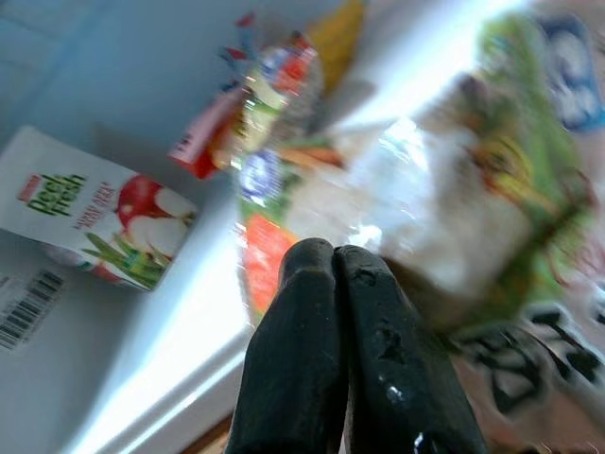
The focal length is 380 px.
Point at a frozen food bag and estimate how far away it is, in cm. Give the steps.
Location: (108, 221)
Edges: (64, 263), (108, 161)
Size in pixels = √((108 − 64)² + (263 − 161)²) = 111 px
True size ≈ 7.5 cm
Depth = focal length × true size ÷ size in pixels = 380 × 7.5 ÷ 111 = 25.7 cm
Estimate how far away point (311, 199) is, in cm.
12.3
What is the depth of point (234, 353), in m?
0.158
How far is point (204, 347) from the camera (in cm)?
16.7
